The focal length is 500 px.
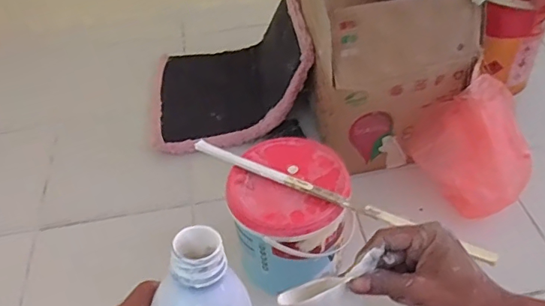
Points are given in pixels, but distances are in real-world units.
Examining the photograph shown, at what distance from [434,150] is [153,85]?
665 millimetres

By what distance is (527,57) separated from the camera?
41.61 inches

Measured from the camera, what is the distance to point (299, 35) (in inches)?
38.29

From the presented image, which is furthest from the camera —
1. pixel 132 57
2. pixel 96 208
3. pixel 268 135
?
pixel 132 57

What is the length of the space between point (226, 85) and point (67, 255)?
0.538m

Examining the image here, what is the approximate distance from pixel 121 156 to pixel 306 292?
70.1cm

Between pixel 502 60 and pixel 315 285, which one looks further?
pixel 502 60

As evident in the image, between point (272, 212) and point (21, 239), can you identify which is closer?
point (272, 212)

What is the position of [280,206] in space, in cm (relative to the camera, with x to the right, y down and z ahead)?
(1.1, 7.7, 71.2)

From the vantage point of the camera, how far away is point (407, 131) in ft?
2.976

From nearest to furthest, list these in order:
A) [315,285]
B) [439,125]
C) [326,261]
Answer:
[315,285] < [326,261] < [439,125]

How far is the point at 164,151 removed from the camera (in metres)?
1.038

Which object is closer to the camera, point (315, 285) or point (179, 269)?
point (179, 269)

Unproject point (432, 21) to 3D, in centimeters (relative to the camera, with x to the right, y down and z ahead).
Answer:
(25.2, -20.8, 78.5)

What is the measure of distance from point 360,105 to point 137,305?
2.055ft

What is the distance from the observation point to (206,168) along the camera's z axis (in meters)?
1.002

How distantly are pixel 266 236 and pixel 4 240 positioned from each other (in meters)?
0.541

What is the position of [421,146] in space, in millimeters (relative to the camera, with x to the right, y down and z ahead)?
(267, -11, 891)

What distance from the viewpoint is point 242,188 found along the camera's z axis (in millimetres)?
741

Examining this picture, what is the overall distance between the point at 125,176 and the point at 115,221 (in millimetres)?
100

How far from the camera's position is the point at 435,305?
41.8 cm

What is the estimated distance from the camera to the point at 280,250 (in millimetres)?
708

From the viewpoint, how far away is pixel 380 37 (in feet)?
2.582
